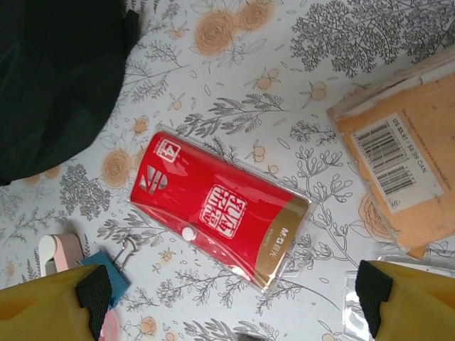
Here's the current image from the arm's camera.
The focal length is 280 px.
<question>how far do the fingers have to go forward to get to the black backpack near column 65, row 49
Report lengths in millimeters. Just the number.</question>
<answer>190</answer>
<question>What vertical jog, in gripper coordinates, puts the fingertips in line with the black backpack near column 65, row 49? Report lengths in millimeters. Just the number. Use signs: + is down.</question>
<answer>-66</answer>
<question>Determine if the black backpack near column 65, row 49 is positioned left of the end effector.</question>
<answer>Yes.</answer>
